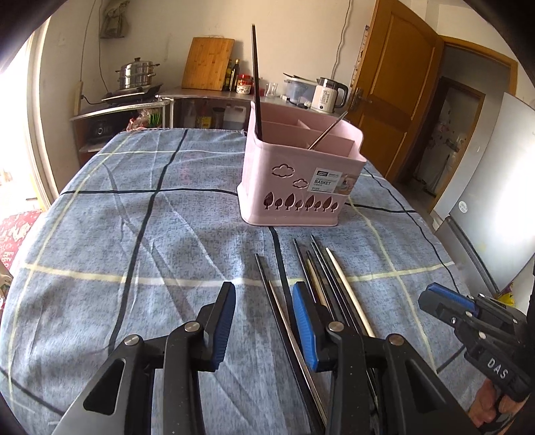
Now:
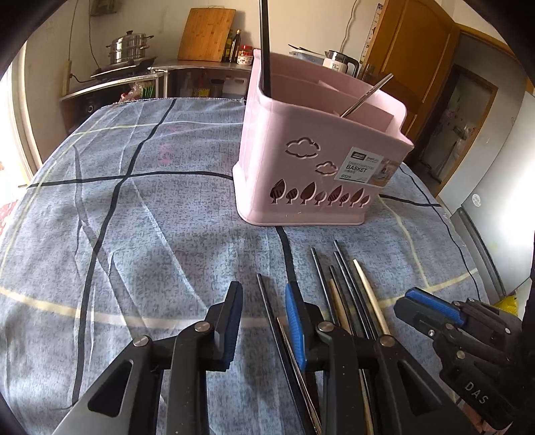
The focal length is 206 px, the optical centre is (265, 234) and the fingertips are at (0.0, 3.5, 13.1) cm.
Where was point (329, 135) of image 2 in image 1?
[300, 161]
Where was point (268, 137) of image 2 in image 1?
[260, 165]
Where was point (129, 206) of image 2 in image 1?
[162, 211]
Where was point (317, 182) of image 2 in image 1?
[295, 193]
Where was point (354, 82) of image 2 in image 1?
[325, 118]
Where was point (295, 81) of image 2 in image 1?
[279, 125]
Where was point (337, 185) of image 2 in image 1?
[310, 195]
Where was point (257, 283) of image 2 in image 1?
[255, 259]
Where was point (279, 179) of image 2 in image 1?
[268, 192]
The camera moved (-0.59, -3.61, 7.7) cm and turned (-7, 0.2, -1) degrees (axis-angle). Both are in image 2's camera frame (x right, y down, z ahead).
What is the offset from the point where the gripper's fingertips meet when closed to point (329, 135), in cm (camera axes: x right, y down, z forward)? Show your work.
Same point in image 1: (300, 161)
Lens distortion: too large to triangulate
Depth by eye ≈ 12.6 cm
Right of the camera ≈ 4.4 cm
Down from the camera ≈ -6.8 cm
Offset = (right, down, depth) - fingertips = (4.4, -6.8, 12.6) - (0.0, 3.5, 13.1) = (4.4, -10.3, -0.5) cm
If I closed now, would that point be between the fingertips? no
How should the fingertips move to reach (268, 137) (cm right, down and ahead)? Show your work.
Same point in image 1: (260, 165)
Lens distortion: small
Without the rotation = (260, 165) rotated by (7, -0.2, 1) degrees = (261, 136)
Parallax in x = 261 - 268 = -7 px, too small to triangulate
Depth by eye ≈ 12.5 cm
Right of the camera ≈ 0.2 cm
Down from the camera ≈ -6.4 cm
Offset = (right, down, depth) - fingertips = (0.2, -6.4, 12.5) - (0.0, 3.5, 13.1) = (0.2, -9.9, -0.6) cm
If I closed now, would that point be between the fingertips? no
